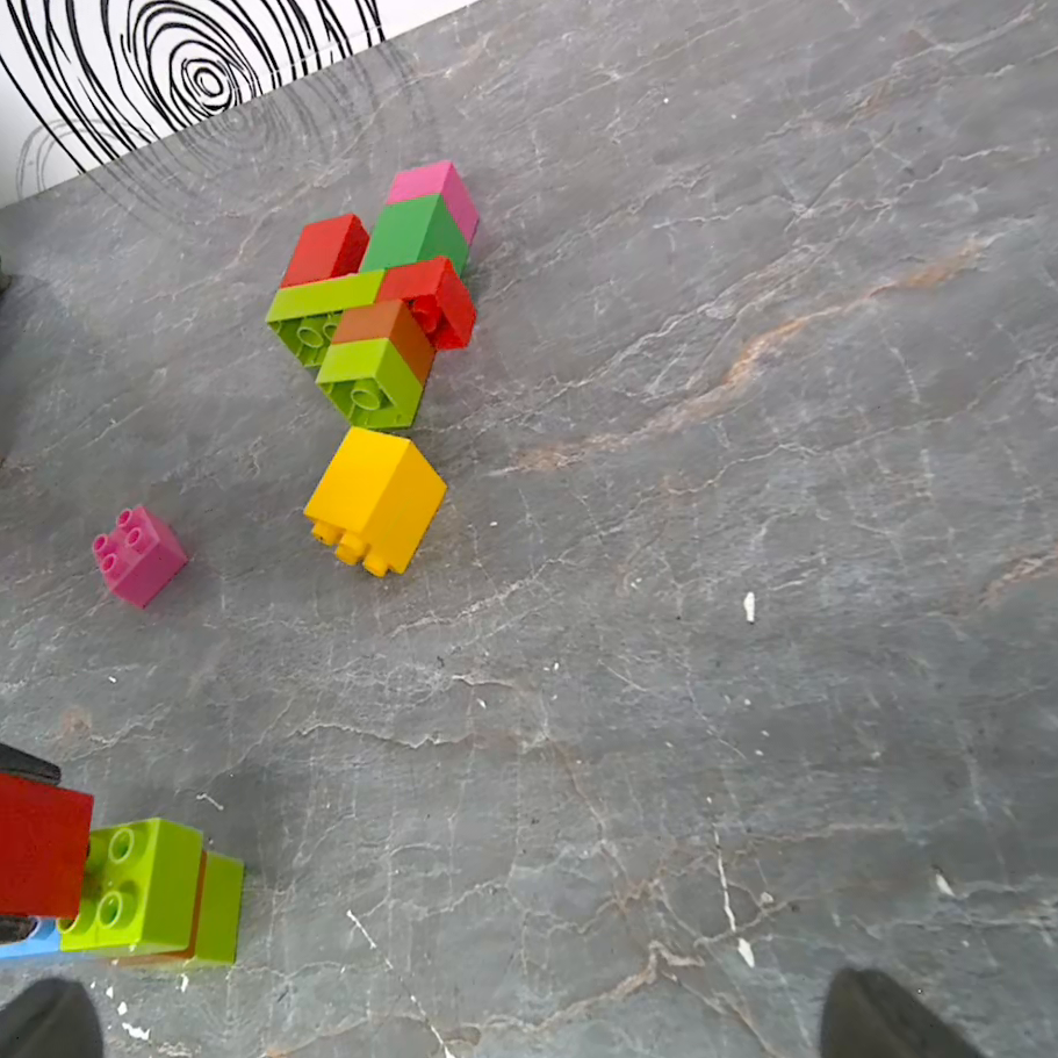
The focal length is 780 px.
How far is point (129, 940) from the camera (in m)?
0.217
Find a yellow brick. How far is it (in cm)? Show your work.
Pixel: (376, 501)
Edges: (344, 561), (406, 440)
Apparent size = √((406 - 344)² + (561 - 440)²) = 136 px
Real size ≈ 4.8 cm
Depth = focal length × real size / apparent size = 780 × 4.8 / 136 = 27.5 cm
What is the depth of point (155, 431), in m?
0.430
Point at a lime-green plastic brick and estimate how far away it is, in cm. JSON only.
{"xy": [144, 858], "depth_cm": 22.5}
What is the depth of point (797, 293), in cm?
27.8
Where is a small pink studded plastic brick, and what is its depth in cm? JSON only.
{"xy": [136, 554], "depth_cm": 35.7}
